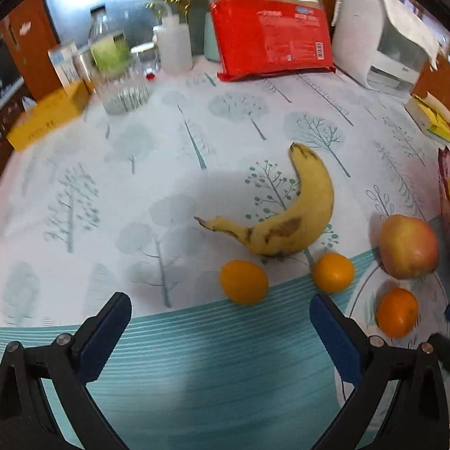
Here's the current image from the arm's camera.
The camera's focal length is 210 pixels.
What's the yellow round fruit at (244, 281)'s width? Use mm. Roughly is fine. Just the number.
35
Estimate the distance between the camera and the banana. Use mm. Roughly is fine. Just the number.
156
